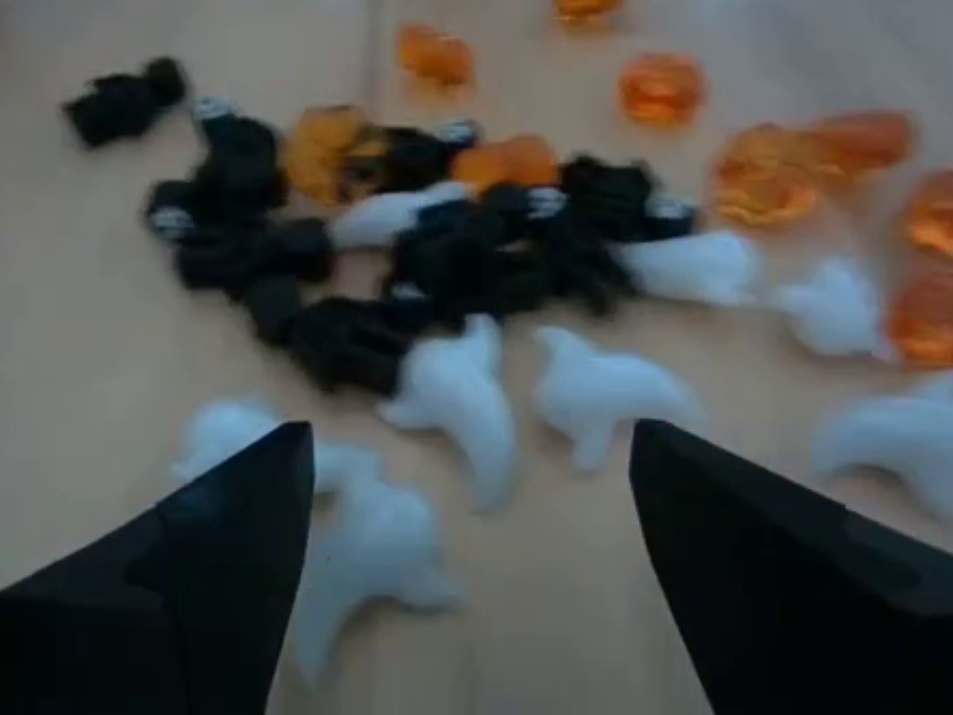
Sideways distance, fingertips to the white ghost at (921,434)? Tell me briefly. -> It comes to 3.1 inches right.
